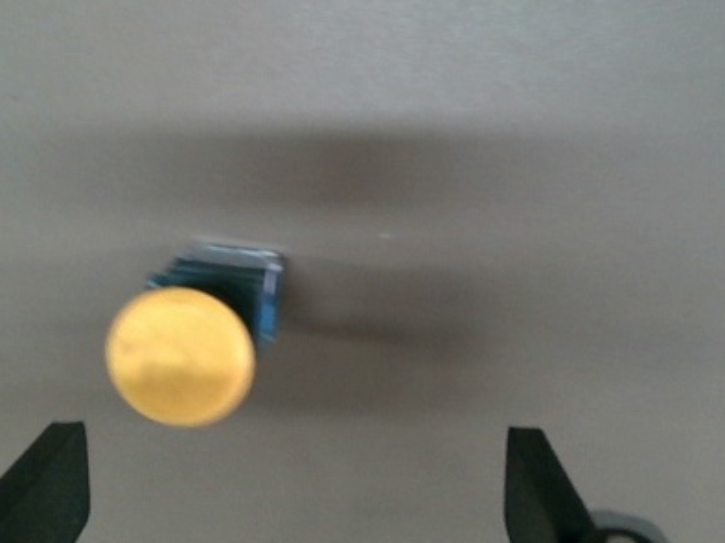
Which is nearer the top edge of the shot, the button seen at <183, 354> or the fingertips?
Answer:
the button seen at <183, 354>
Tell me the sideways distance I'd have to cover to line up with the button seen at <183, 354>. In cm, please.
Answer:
3.3 cm left
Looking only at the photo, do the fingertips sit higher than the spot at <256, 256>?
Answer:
no
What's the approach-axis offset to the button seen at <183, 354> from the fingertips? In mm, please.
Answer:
26 mm
